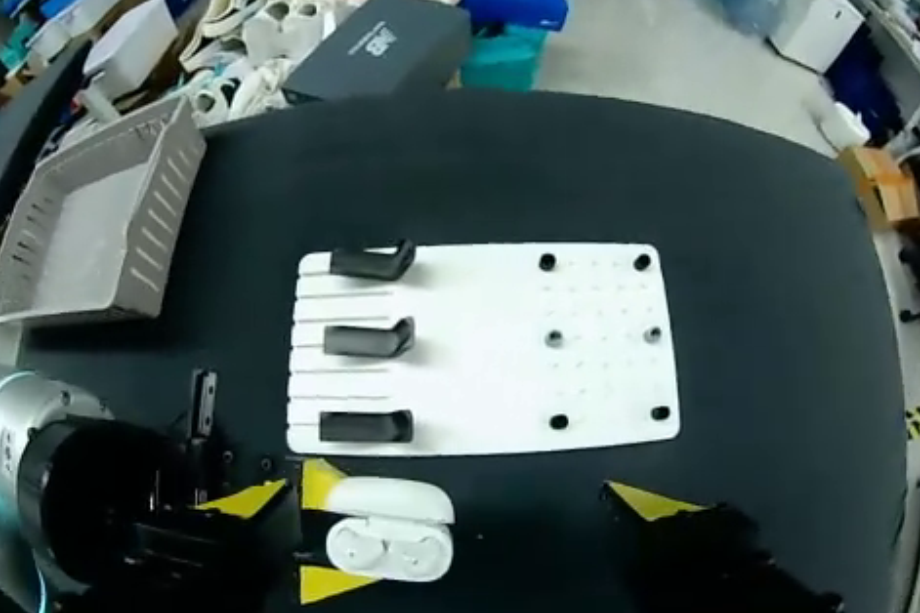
I'm about to grab the board. How wide is it? Report lengths in mm. Format: JSON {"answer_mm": 159}
From the board at column 481, row 350, how far is the case at column 387, row 545? Report lengths in mm. Format: JSON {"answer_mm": 178}
Camera distance of the case? Report lengths in mm. Format: JSON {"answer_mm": 142}
please estimate depth for the board
Report lengths in mm. Format: JSON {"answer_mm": 299}
